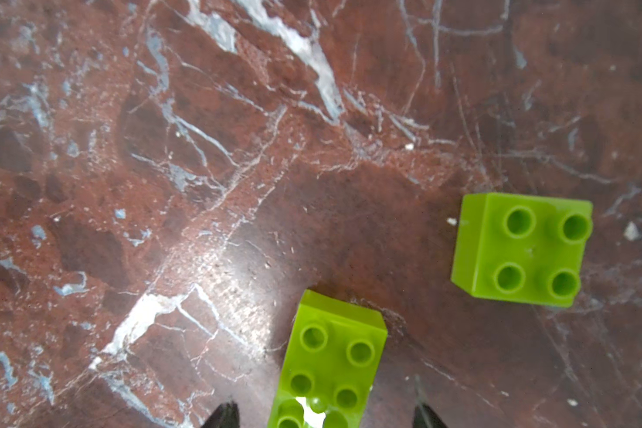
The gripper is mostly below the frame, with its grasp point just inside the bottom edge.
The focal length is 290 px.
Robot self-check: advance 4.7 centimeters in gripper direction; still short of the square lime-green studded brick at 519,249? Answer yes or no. No
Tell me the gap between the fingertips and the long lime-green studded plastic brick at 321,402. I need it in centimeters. 0.9 centimeters
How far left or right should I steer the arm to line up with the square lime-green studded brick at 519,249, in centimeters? Right by 6.2 centimeters
